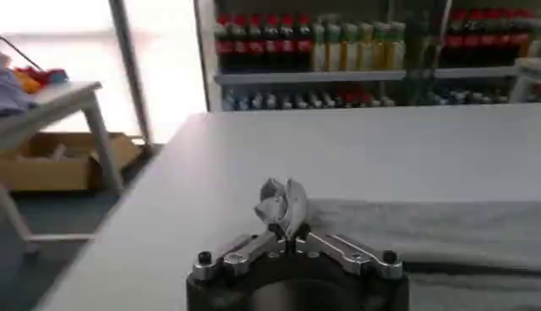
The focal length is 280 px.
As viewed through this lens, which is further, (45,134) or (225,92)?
(45,134)

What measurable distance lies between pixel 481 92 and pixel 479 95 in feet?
0.23

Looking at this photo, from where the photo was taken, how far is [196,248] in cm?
25.1

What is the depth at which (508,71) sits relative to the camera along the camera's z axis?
4.186ft

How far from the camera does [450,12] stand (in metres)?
1.30

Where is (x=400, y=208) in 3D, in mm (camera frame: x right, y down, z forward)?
(137, 52, 295)

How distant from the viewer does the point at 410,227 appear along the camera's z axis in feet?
0.87

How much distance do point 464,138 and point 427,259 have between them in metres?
0.31

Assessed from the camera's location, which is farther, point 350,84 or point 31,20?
point 31,20

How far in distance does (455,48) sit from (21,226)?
211.4 cm

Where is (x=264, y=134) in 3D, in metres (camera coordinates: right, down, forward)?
(-0.012, -0.041, 0.478)

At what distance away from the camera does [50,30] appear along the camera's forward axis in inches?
70.57

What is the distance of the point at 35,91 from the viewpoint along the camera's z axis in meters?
0.83

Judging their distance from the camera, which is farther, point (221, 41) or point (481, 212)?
point (221, 41)

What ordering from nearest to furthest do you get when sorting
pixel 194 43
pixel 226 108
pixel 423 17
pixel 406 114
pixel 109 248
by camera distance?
1. pixel 109 248
2. pixel 406 114
3. pixel 423 17
4. pixel 226 108
5. pixel 194 43

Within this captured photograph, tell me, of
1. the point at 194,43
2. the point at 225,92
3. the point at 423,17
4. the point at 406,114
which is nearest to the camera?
the point at 406,114

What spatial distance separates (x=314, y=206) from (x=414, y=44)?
121.8 centimetres

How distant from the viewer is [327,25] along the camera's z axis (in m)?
1.29

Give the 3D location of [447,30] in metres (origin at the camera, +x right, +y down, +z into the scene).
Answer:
(0.792, -0.580, 1.243)

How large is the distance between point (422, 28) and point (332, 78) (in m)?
0.41

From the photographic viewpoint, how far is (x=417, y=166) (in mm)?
370

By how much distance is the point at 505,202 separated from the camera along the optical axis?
298 mm

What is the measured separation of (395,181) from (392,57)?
3.711ft
